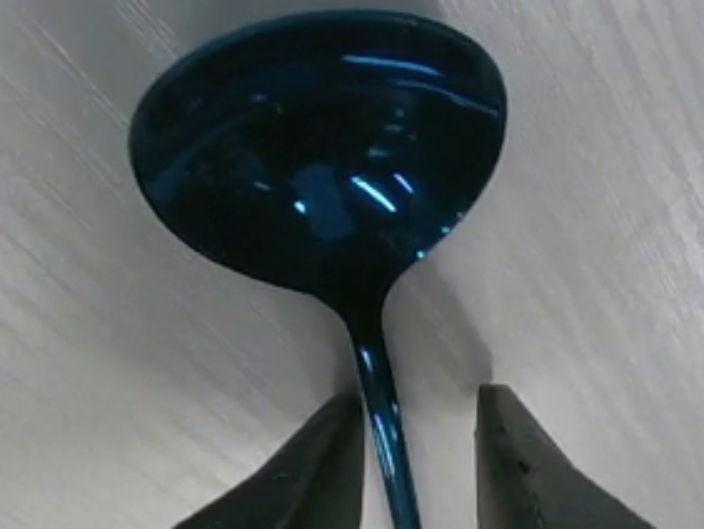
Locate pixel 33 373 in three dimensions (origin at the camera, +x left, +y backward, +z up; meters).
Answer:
(0.042, -0.135, -0.015)

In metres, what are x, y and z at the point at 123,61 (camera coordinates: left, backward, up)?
(0.024, -0.108, 0.022)

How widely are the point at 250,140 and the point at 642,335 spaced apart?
0.238 feet

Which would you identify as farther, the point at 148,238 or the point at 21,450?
the point at 21,450

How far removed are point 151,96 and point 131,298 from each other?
1.28 inches

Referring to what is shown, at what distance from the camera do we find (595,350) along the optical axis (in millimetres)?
146

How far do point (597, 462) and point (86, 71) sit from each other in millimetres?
106

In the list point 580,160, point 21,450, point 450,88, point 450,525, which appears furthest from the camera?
point 450,525

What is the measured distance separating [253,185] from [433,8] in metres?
0.028

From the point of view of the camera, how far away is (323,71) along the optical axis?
101 mm

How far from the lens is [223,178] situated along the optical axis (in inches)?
4.23

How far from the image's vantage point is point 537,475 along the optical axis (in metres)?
0.105

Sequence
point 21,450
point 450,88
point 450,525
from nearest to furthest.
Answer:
point 450,88 < point 21,450 < point 450,525

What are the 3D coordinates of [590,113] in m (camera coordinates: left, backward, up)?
(-0.029, -0.119, 0.019)

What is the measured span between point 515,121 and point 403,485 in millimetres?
61

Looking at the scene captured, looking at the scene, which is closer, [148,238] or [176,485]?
[148,238]

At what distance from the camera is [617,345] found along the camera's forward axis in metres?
0.146

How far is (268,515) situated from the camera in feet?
0.314

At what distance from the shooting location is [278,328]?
0.443ft

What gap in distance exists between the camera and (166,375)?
13.8 cm

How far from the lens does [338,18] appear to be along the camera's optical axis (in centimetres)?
10.1
